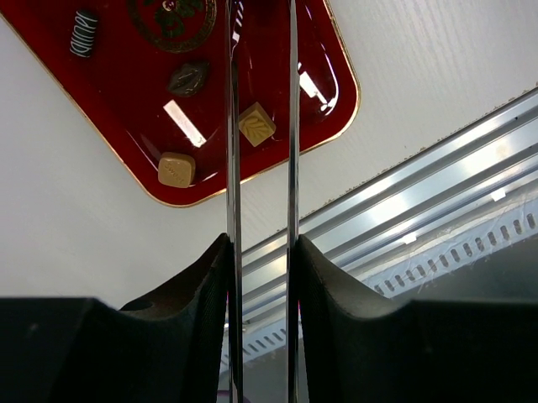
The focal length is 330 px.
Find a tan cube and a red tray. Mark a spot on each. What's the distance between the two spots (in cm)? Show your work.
Tan cube: at (256, 125), depth ≈ 22.1 cm
Red tray: at (116, 86), depth ≈ 22.2 cm
Gap in the image plane ≈ 9.9 cm
Depth gap = 22.2 - 22.1 = 0.1 cm
Total distance = sqrt(gap in the image plane^2 + depth gap^2) = sqrt(9.9^2 + 0.1^2) = 9.9 cm
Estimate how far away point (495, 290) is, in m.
0.33
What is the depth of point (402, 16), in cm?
20.4
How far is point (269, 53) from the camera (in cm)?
21.3
